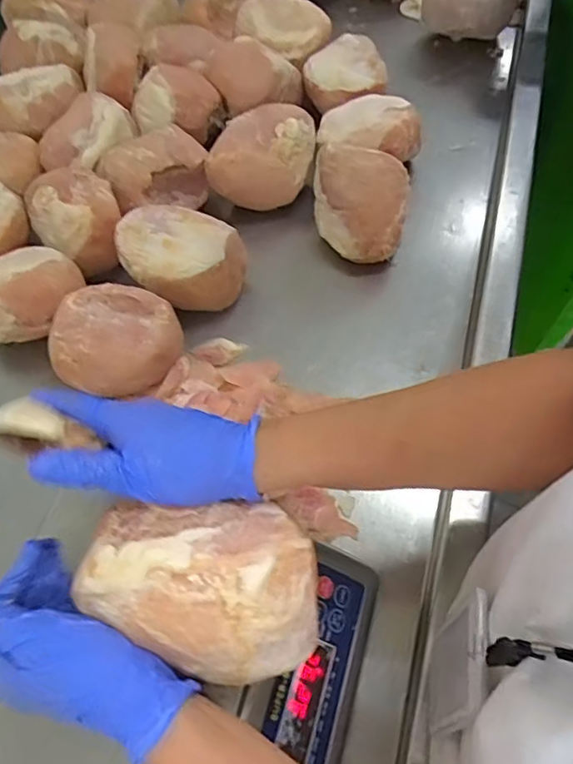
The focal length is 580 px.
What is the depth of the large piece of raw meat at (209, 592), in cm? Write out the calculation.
Opposite edges: (70, 592), (316, 592)
True size ≈ 15.0 cm
Size in pixels = 316 - 70 = 246 px
Depth = focal length × true size / size in pixels = 580 × 15.0 / 246 = 35.4 cm
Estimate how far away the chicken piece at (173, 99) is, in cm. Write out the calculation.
Opposite edges: (131, 111), (225, 111)
True size ≈ 13.0 cm
Size in pixels = 225 - 131 = 94 px
Depth = focal length × true size / size in pixels = 580 × 13.0 / 94 = 80.2 cm
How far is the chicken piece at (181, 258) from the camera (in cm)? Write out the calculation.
Opposite edges: (118, 258), (247, 258)
True size ≈ 15.0 cm
Size in pixels = 247 - 118 = 129 px
Depth = focal length × true size / size in pixels = 580 × 15.0 / 129 = 67.4 cm
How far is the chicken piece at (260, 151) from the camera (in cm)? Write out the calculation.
Opposite edges: (206, 158), (313, 158)
True size ≈ 13.9 cm
Size in pixels = 313 - 206 = 107 px
Depth = focal length × true size / size in pixels = 580 × 13.9 / 107 = 75.3 cm
